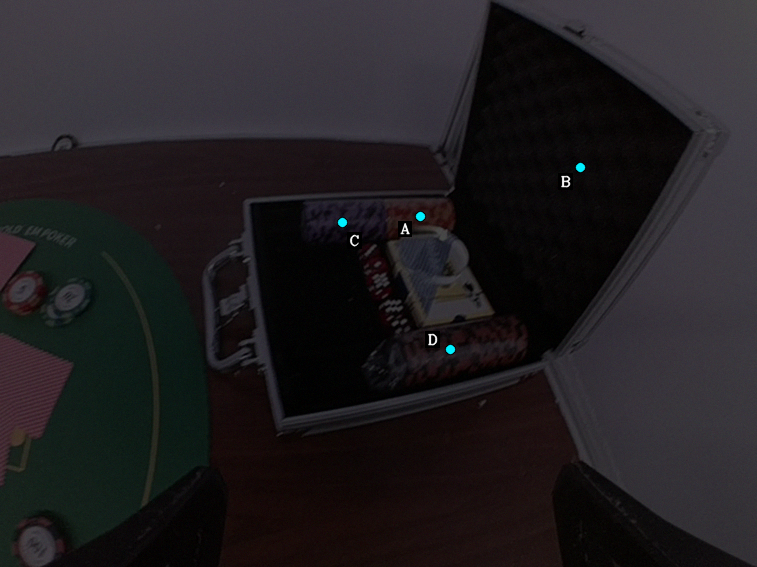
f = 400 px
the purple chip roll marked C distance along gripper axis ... 10.3 inches
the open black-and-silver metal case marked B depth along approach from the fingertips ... 7.1 inches
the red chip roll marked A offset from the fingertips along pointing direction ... 11.3 inches
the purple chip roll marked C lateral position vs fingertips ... left by 1.5 inches
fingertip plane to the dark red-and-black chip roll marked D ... 6.4 inches
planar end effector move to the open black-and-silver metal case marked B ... right by 4.9 inches / up by 2.4 inches
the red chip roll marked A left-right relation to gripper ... right
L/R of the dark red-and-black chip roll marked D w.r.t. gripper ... right
